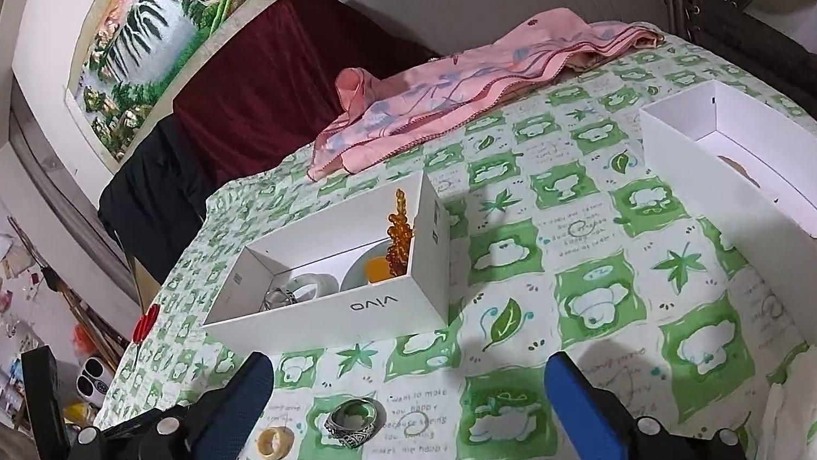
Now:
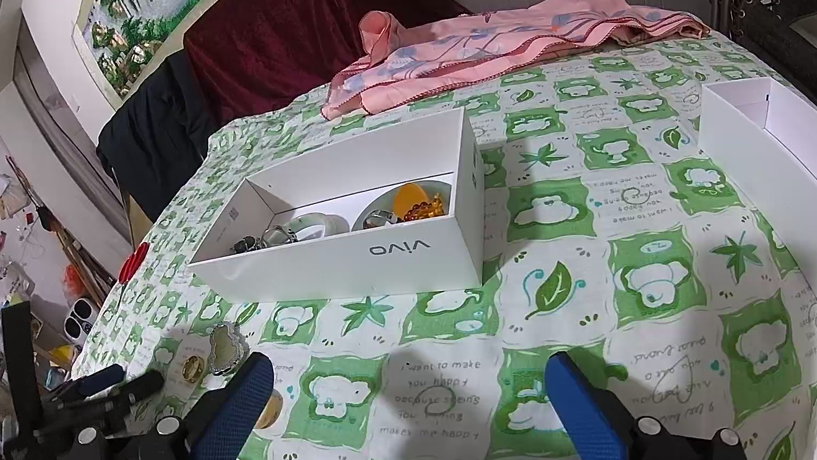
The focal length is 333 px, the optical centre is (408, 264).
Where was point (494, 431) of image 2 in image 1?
[459, 444]
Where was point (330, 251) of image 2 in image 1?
[321, 309]
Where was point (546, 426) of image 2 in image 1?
[501, 436]
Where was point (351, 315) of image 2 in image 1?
[344, 360]
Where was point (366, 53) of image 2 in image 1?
[344, 110]
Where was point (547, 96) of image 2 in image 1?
[506, 140]
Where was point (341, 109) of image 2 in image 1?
[325, 170]
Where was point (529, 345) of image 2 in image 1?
[486, 371]
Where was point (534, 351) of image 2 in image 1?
[490, 375]
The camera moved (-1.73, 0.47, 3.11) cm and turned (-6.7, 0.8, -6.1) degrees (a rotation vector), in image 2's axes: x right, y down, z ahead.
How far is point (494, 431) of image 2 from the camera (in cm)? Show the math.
Same point in image 1: (459, 444)
Lens distortion: too large to triangulate
Depth by eye ≈ 10.4 cm
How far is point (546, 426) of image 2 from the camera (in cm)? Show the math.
Same point in image 1: (501, 436)
Lens distortion: too large to triangulate
Depth by eye ≈ 9.7 cm
